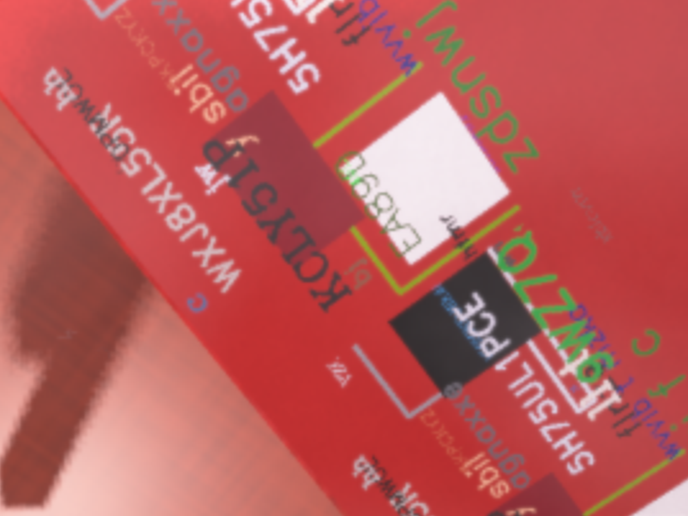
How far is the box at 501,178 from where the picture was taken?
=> ~94 mm
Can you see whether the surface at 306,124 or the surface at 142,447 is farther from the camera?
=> The surface at 142,447
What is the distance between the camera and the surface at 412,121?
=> ~92 mm
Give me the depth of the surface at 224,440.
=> ~149 mm
